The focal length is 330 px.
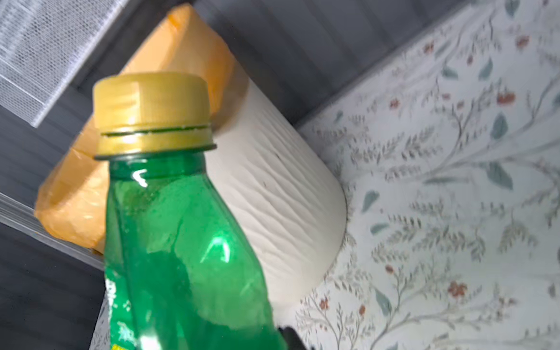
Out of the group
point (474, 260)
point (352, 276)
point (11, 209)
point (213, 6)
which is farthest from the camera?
point (11, 209)

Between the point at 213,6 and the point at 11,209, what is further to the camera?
the point at 11,209

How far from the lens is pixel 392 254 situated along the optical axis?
1.267 feet

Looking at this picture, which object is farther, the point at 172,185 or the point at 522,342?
the point at 522,342

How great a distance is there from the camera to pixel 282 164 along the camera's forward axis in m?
0.349

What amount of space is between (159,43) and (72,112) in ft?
1.016

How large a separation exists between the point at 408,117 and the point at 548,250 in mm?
206

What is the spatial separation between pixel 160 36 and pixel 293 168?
9.37 inches

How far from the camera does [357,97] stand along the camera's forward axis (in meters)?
0.549

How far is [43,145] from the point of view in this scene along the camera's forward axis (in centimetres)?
62.9

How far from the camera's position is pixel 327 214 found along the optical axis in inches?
16.14

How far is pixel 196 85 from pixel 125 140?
2.2 cm

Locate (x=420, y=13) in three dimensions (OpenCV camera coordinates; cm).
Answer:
(21.2, -23.7, 54.2)

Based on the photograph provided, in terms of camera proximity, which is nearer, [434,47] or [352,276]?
[352,276]

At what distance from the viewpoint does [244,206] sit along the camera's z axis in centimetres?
31.8

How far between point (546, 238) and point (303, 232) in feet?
0.661

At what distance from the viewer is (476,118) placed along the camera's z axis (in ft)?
1.329

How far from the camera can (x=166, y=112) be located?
0.074 metres

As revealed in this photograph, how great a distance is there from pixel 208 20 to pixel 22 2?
0.842ft

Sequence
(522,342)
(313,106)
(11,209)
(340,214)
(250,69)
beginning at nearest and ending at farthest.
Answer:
(522,342), (340,214), (250,69), (313,106), (11,209)

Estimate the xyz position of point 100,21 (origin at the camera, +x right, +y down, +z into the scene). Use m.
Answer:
(-0.222, -0.179, 0.364)

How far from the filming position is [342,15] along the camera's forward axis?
0.526 meters

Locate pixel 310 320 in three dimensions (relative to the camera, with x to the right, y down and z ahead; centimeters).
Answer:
(3.2, 16.1, 40.8)
